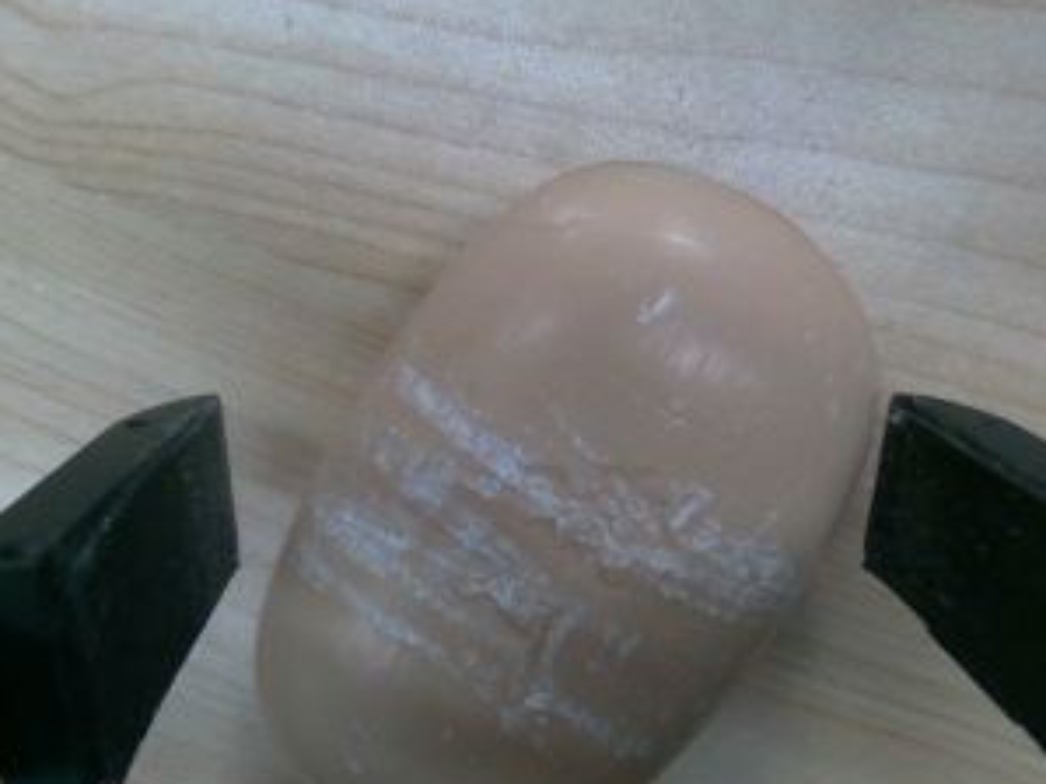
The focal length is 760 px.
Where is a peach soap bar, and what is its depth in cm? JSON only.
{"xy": [568, 509], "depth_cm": 7.5}
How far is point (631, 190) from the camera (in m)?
0.078
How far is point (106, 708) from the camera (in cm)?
6.5
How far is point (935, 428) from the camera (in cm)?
8.0
